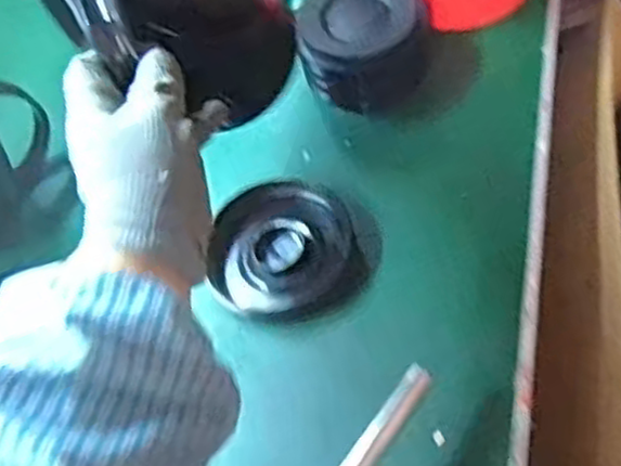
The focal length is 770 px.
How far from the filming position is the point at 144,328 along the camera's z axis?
333 millimetres

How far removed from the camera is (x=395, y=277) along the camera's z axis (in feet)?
2.106

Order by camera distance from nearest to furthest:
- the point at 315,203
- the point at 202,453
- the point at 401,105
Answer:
the point at 202,453 → the point at 315,203 → the point at 401,105

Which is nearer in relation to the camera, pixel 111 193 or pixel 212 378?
pixel 212 378

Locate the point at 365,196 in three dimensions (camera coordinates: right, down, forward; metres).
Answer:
(0.051, -0.033, 0.693)

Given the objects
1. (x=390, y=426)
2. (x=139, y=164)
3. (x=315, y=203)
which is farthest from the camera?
(x=315, y=203)

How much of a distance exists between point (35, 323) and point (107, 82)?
146mm

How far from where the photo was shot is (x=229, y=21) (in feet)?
1.695

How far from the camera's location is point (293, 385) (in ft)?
2.022

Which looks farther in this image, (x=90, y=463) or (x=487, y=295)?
(x=487, y=295)

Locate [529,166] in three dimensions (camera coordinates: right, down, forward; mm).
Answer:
(191, -58, 649)

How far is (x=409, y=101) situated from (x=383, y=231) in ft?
0.490

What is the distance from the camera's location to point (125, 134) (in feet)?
1.283

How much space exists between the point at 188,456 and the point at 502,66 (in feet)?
1.731

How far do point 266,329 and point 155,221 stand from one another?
0.928 feet

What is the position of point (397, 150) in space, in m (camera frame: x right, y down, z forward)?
(0.083, -0.078, 0.720)

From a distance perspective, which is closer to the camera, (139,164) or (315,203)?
(139,164)

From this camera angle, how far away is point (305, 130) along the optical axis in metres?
0.731

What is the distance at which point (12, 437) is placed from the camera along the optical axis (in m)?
0.309

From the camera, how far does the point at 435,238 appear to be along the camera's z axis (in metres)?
0.654

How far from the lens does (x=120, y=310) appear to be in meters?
0.332

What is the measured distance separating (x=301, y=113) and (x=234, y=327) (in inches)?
8.53

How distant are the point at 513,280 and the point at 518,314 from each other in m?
0.030
